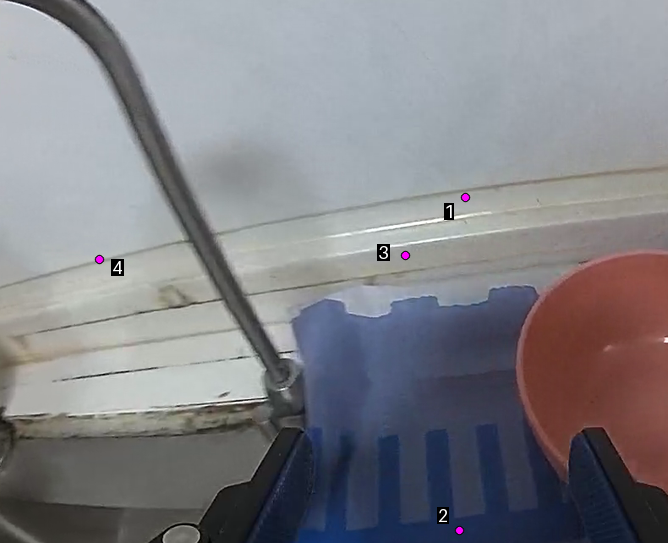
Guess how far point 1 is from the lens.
262 millimetres

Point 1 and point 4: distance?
224 millimetres

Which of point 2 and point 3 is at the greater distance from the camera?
Point 3

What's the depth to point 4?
307 millimetres

